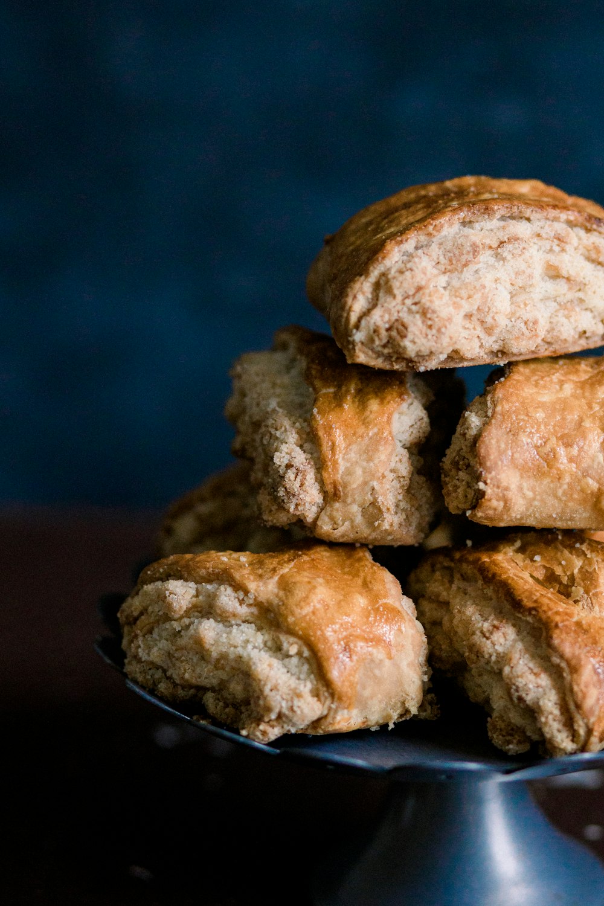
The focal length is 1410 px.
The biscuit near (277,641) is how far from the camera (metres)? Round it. 0.32 m
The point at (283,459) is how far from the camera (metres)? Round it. 0.34 m
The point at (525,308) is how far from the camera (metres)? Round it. 0.32 m
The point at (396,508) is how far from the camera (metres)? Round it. 0.33 m
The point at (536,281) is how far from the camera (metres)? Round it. 0.33 m
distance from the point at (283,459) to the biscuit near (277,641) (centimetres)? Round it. 5 cm
